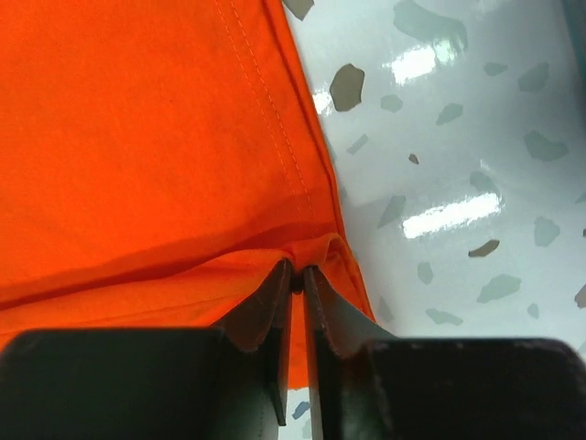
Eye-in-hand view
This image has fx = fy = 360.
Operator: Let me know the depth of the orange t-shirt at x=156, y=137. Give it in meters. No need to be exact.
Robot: around 0.17 meters
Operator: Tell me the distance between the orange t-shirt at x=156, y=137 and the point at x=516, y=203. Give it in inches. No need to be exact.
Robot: around 7 inches
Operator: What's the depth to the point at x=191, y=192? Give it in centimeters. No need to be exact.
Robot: around 17 centimeters
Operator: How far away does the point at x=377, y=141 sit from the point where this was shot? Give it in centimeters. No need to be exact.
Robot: around 16 centimeters
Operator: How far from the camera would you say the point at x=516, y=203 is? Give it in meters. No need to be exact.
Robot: around 0.16 meters
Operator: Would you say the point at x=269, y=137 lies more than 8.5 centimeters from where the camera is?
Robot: yes
